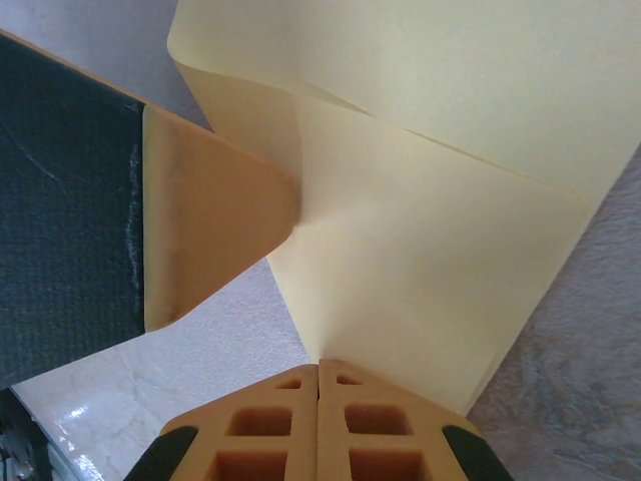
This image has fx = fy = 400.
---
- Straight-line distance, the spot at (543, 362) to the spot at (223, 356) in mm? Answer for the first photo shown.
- 92 millimetres
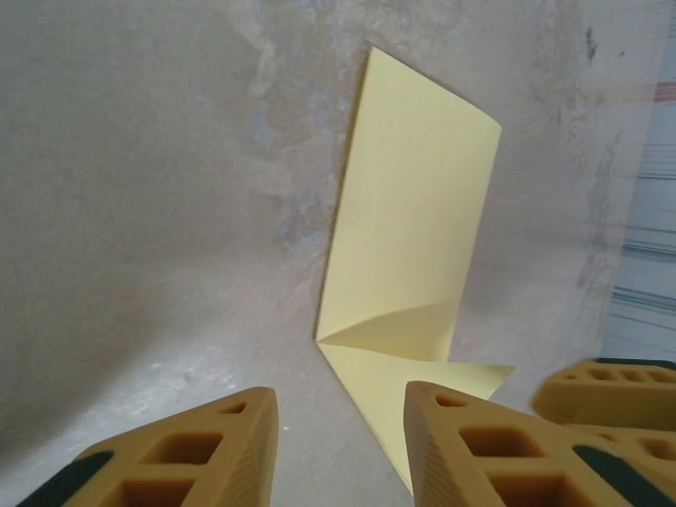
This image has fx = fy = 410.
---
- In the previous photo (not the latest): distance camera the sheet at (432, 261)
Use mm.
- 76 millimetres
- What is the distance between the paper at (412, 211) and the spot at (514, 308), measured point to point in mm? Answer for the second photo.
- 159 millimetres
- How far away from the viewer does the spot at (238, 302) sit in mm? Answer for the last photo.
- 117 millimetres
